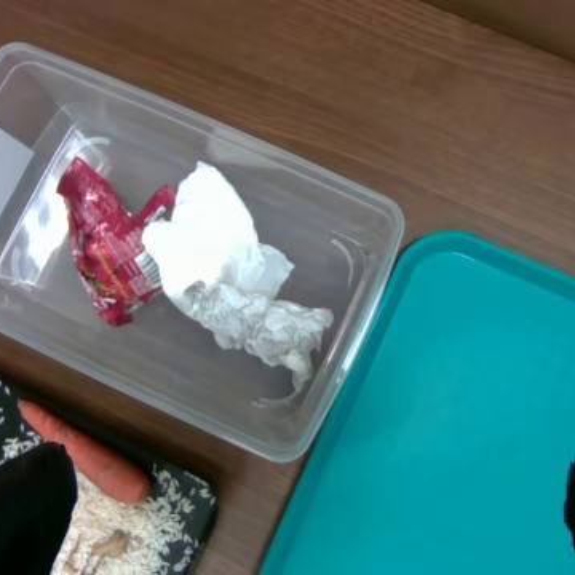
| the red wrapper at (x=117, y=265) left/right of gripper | left |
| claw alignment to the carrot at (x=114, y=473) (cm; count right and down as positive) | -16, 23 |
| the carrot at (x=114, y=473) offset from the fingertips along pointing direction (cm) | 22 |
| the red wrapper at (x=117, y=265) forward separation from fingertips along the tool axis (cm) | 30 |
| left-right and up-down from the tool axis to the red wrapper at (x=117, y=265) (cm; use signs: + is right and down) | -16, 9 |
